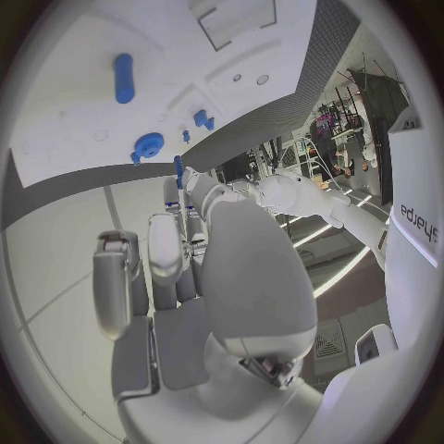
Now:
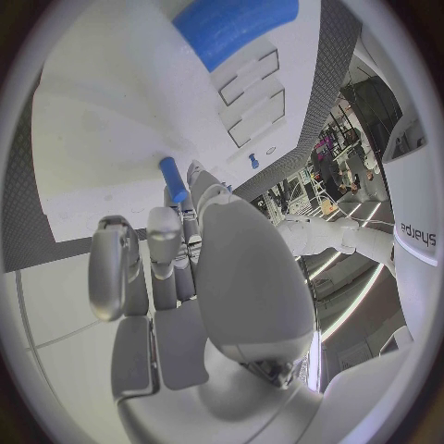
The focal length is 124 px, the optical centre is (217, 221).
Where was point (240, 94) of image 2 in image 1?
out of view
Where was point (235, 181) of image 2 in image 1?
[219, 115]
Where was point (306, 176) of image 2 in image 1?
[302, 147]
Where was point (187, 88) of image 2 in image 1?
out of view
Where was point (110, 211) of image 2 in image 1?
[69, 137]
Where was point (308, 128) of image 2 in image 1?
[310, 73]
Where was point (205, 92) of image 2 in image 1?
out of view
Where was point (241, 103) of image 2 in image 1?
out of view
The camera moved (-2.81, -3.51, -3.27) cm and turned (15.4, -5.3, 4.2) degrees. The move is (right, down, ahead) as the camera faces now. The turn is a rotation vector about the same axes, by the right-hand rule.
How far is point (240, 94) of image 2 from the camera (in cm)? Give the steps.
Match in image 1: out of view, so can't triangulate
Estimated depth ≈ 8.4 cm
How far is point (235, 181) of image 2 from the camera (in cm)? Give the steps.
Match in image 1: (219, 115)
Lens distortion: too large to triangulate
Estimated depth ≈ 29.1 cm
